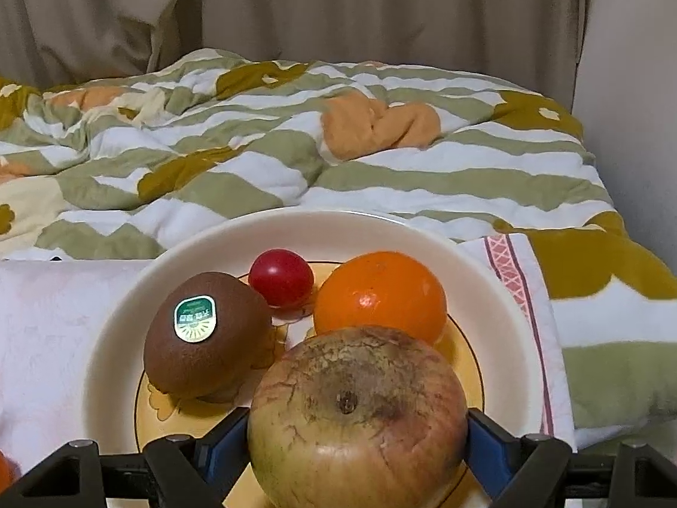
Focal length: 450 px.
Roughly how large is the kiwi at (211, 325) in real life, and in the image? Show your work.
Physical span ≈ 5.9 cm
Endpoints: (168, 394), (240, 281)
Span in pixels = √((240 − 168)² + (394 − 281)²) = 134 px
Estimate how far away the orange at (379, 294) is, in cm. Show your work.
Physical span ≈ 5.7 cm
Endpoints: (318, 289), (446, 301)
Span in pixels = √((446 − 318)² + (301 − 289)²) = 129 px
Distance from the camera = focal length × physical span ÷ span in pixels = 450 × 5.7 ÷ 129 = 19.9 cm
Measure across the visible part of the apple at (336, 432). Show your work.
Physical span ≈ 6.1 cm
Endpoints: (247, 432), (466, 432)
Span in pixels = 466 − 247 = 219 px
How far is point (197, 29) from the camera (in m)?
1.09
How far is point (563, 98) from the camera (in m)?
1.05
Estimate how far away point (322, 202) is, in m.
0.65
